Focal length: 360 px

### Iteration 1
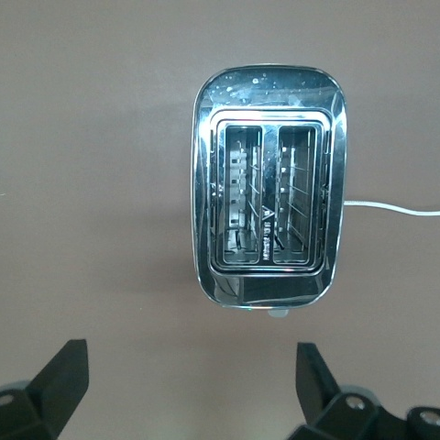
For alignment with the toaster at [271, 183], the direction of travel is right.
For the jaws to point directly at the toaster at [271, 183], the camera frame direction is up.

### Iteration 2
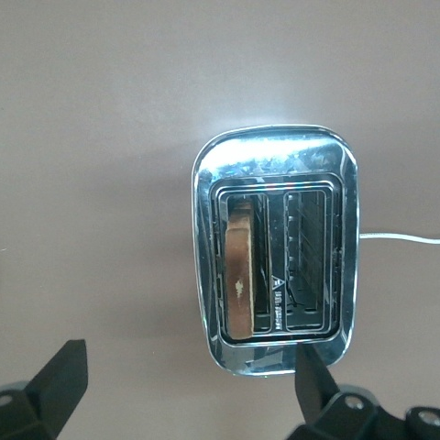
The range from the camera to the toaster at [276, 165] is 31.3 centimetres.
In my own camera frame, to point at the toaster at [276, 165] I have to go up.
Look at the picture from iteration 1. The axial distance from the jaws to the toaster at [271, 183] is 20.5 centimetres.
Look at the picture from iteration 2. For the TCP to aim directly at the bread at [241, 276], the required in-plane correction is 3.1 centimetres right and 0.0 centimetres up.
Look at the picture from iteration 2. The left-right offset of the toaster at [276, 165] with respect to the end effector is 6.3 centimetres right.
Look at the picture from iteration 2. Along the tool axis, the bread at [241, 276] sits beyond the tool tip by 12.6 centimetres.
